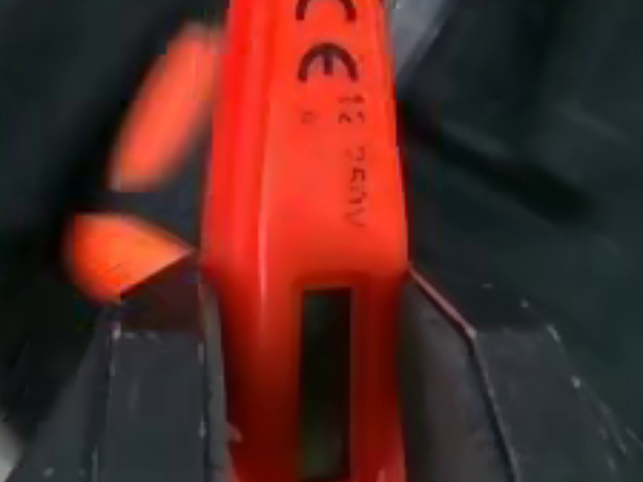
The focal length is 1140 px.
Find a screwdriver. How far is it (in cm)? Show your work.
Position in the image: (305, 251)
Edge pixels: (205, 215), (403, 215)
Span in the image = 403 - 205 = 198 px
Real span ≈ 1.6 cm
Depth = focal length · real span / span in the image = 1140 · 1.6 / 198 = 9.2 cm
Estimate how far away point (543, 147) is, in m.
0.192
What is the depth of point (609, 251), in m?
0.196
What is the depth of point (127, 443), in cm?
6.8
